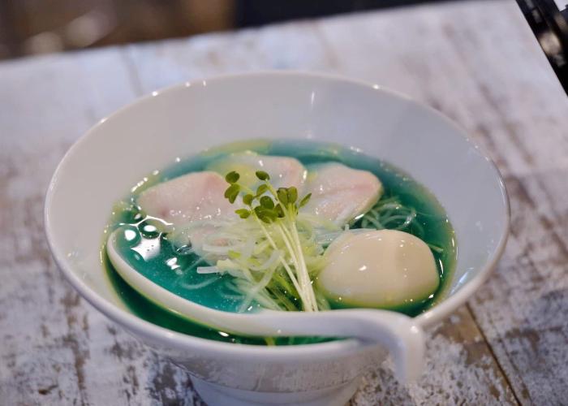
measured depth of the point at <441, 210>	0.54 meters.
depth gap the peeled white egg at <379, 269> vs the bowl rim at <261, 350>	0.07 meters.
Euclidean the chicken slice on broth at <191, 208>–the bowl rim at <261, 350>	0.15 meters.
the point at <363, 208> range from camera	0.56 meters.
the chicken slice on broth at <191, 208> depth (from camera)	0.55 meters.
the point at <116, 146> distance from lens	0.56 meters.
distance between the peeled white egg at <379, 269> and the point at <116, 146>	0.16 meters.
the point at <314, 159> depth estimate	0.60 meters.
